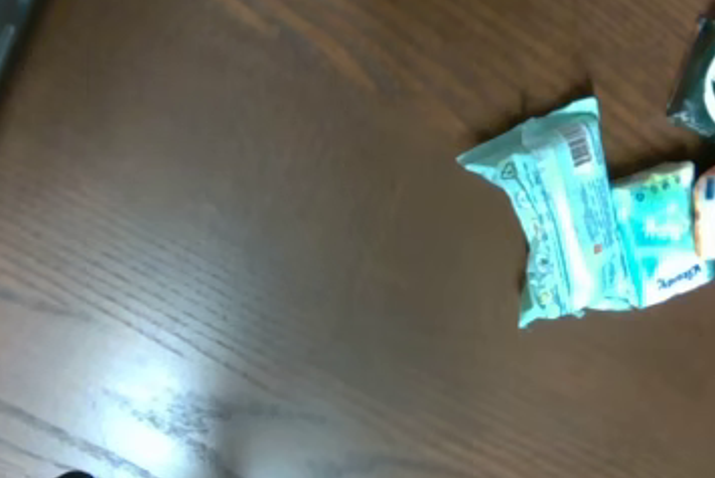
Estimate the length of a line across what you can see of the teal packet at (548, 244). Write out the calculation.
True span ≈ 10.8 cm
Opposite edges: (525, 122), (562, 316)
Span in the image = √((562 - 525)² + (316 - 122)²) = 197 px
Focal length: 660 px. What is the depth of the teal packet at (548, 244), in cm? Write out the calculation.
Depth = focal length · true span / span in the image = 660 · 10.8 / 197 = 36.2 cm
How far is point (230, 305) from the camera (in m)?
0.365
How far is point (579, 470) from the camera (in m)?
0.427
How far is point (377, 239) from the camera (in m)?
0.373
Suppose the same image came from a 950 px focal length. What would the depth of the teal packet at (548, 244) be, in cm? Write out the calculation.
Depth = focal length · true span / span in the image = 950 · 10.8 / 197 = 52.1 cm
